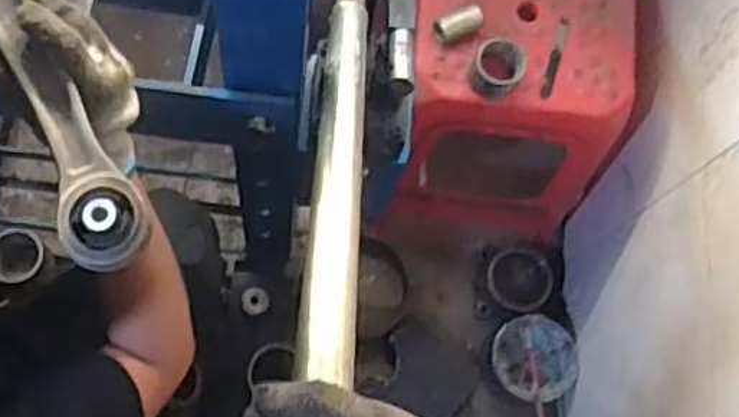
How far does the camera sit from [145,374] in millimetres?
746

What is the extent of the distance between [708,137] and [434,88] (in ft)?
0.98

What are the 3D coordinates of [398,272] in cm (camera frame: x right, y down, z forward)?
(4.1, 9.5, 130.5)

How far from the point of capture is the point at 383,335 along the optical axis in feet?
4.23

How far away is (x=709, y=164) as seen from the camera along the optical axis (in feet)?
3.03

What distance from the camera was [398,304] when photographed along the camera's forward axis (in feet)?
4.26

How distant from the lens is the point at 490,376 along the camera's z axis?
1.31 meters

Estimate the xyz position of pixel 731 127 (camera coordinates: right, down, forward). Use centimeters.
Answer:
(37.1, -8.6, 91.5)

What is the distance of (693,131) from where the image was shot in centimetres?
98.8

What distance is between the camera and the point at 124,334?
74.7 centimetres

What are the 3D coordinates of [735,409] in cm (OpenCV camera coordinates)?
(33.8, 18.6, 83.7)

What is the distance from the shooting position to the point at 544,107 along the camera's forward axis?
1.01 meters

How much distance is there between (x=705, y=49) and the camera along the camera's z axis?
97.7 cm
